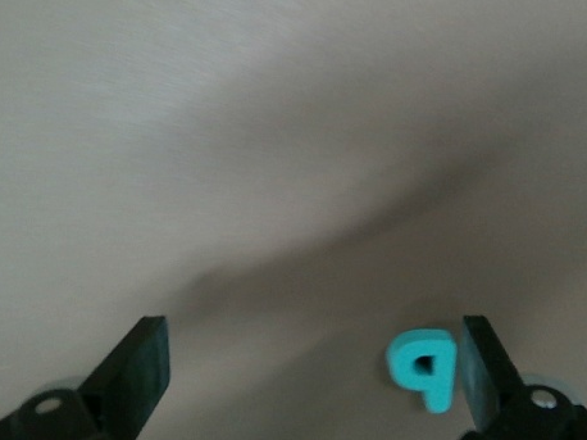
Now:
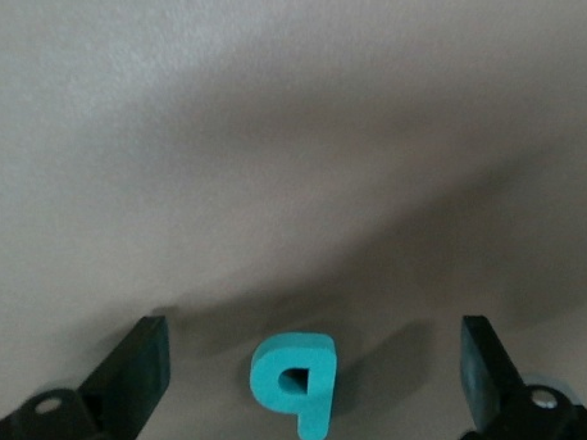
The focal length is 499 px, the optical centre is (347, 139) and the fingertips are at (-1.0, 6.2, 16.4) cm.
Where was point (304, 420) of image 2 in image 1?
[431, 396]
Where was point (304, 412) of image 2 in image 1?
[431, 390]
